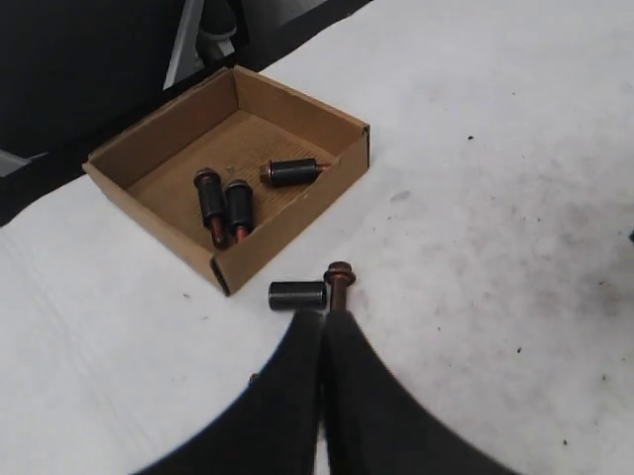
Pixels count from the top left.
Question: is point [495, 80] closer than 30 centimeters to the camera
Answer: no

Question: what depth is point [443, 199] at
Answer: 34.9 centimeters

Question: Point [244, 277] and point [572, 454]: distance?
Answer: 20.1 centimeters

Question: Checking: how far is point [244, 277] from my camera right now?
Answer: 31.7 centimeters

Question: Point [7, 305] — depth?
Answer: 33.4 centimeters

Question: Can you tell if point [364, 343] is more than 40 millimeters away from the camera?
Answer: yes

